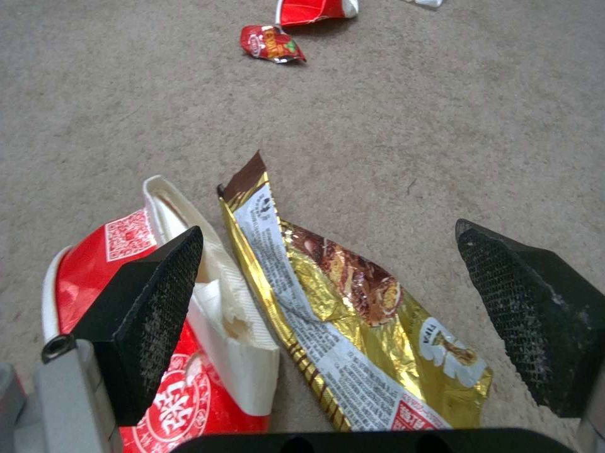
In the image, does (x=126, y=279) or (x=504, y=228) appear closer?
(x=126, y=279)

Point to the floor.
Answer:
[390,125]

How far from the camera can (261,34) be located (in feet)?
1.08

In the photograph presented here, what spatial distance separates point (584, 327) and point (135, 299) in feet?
0.36

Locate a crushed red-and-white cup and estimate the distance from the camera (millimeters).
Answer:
[86, 267], 179 millimeters

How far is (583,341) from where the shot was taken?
0.234 feet

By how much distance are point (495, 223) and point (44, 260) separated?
34.2 centimetres

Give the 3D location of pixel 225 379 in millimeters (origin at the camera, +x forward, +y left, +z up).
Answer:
(129, 33, -48)

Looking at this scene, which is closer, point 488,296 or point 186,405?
point 488,296

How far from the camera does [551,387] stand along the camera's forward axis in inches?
3.13

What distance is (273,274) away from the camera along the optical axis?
193 mm

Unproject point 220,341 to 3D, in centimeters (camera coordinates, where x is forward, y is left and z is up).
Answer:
(12.8, 3.5, -3.6)

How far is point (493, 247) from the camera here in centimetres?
10.2

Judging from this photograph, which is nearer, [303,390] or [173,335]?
[173,335]

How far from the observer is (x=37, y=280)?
207mm

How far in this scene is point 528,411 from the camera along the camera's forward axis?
7.23 inches

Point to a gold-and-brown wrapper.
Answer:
(353, 301)

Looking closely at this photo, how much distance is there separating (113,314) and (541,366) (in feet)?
0.37

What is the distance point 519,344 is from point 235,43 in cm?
33.9

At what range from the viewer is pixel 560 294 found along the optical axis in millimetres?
78
